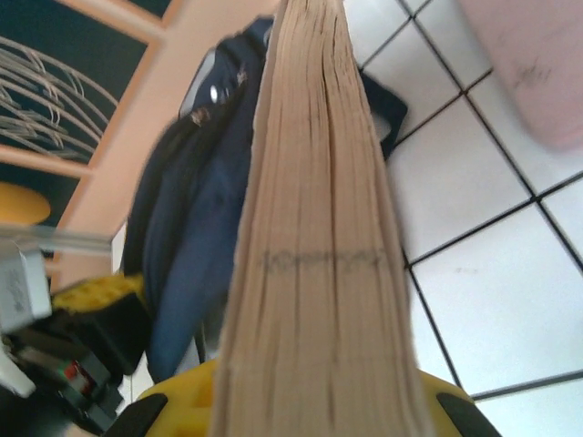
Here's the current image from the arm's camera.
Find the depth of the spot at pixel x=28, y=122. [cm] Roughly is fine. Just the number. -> 59
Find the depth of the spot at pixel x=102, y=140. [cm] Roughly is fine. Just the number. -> 66
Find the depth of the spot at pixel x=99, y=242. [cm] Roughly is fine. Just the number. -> 93
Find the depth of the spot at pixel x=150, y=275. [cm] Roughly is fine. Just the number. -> 23
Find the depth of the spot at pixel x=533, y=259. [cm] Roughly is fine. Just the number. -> 22
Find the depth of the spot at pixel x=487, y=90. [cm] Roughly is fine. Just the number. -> 26
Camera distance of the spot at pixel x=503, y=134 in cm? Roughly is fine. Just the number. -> 25
